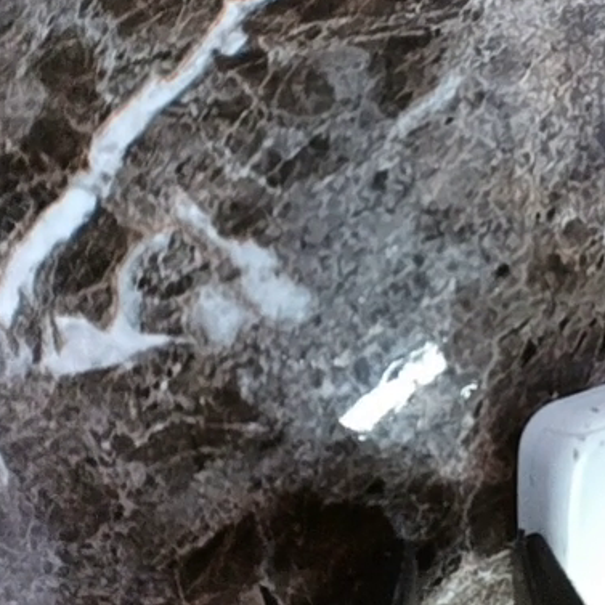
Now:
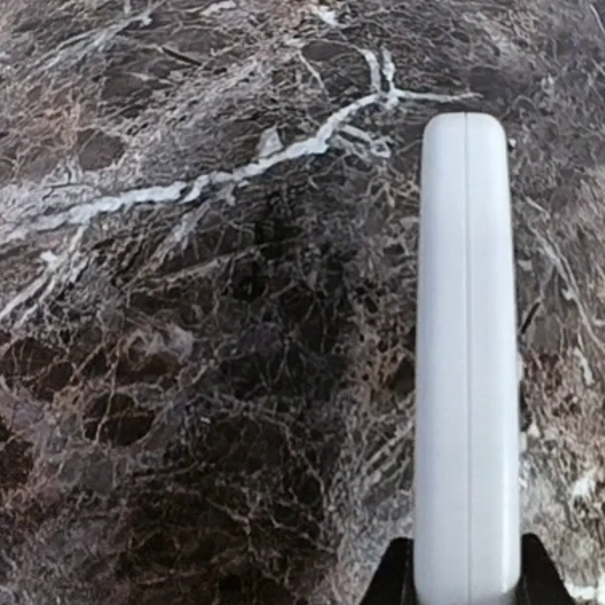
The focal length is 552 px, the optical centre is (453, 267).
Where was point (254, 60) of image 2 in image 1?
out of view
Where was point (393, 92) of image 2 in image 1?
out of view
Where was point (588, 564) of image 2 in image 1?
out of view
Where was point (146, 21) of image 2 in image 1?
out of view
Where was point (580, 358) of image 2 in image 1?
out of view
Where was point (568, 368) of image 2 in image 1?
out of view
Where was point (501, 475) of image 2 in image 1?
moved
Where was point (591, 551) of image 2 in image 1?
out of view
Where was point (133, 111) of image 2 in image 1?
out of view
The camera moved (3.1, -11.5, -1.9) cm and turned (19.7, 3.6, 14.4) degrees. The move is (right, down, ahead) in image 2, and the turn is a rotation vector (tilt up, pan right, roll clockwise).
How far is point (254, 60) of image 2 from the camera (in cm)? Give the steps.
In image 1: out of view, so can't triangulate
Estimated depth: about 18.9 cm
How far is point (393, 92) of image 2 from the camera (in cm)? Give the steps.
In image 1: out of view, so can't triangulate
Estimated depth: about 21.8 cm
